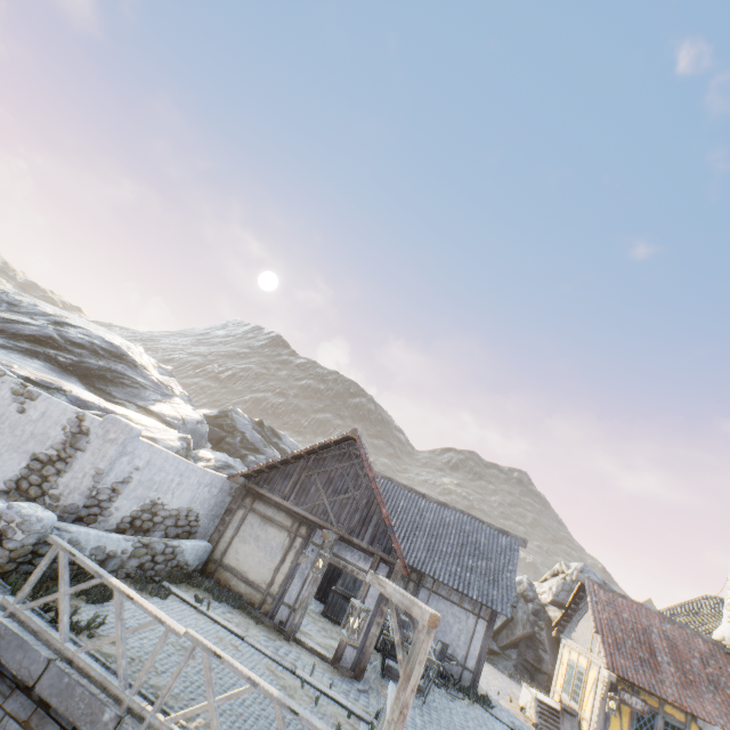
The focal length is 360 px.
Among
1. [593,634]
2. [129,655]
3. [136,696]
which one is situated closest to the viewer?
[136,696]

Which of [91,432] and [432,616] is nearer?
[432,616]

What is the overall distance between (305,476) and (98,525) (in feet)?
17.9

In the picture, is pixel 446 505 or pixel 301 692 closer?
pixel 301 692

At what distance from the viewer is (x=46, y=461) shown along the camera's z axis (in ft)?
26.6

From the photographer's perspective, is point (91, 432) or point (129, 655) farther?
point (91, 432)

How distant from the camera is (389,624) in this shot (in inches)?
498

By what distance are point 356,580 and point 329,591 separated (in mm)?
2229

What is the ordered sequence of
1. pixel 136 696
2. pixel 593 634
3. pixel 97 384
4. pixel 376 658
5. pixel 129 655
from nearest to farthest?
pixel 136 696, pixel 129 655, pixel 376 658, pixel 593 634, pixel 97 384

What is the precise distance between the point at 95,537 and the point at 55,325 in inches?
701

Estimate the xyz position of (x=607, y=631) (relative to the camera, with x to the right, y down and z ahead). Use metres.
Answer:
(9.75, 10.71, 14.68)

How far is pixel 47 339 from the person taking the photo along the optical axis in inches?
731

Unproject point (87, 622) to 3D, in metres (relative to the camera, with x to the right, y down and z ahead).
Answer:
(-4.91, 4.55, 6.45)

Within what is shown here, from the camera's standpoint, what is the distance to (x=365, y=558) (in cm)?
1103

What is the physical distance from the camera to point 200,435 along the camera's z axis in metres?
23.8

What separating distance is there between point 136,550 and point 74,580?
1.50m

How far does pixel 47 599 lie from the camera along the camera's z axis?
5805 mm

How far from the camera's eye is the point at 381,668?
11172 mm

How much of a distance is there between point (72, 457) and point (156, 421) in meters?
12.3

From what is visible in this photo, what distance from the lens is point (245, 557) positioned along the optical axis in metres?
11.3

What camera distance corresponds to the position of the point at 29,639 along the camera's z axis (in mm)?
5566

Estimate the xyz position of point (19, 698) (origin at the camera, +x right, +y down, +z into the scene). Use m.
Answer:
(-5.05, 4.88, 5.34)

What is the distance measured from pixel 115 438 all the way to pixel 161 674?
4.68m
